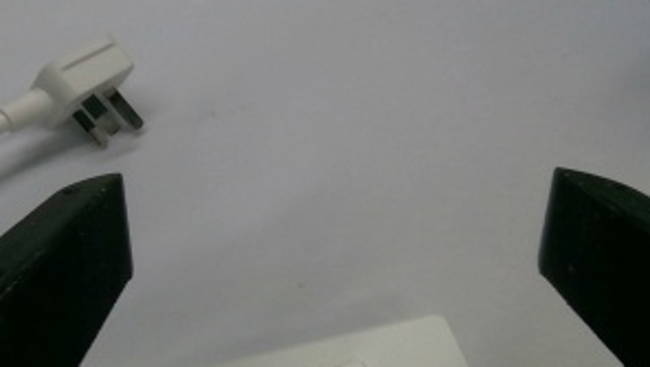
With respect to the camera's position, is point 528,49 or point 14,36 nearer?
point 14,36

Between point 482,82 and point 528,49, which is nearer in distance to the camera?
point 482,82

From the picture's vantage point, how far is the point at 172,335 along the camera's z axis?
0.158m

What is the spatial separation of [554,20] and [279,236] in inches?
11.25

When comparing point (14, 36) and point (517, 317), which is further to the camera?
point (14, 36)

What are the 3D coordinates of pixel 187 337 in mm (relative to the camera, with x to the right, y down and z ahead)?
(-46, 52, 159)

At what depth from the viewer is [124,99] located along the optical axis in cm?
19.7

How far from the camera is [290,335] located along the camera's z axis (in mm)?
170

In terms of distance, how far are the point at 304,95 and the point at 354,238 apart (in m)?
0.084

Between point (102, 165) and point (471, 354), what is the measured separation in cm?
16.2

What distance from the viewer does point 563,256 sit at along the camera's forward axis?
9.5 centimetres

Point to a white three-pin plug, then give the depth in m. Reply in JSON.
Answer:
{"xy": [88, 86], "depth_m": 0.172}

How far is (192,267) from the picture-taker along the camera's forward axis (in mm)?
174

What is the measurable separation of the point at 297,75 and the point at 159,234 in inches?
4.61

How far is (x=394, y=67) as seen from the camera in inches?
10.92

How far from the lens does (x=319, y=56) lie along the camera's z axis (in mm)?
267

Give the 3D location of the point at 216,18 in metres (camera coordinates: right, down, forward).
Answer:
(-0.062, -0.094, 0.265)

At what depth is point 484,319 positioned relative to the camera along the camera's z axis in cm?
19.4
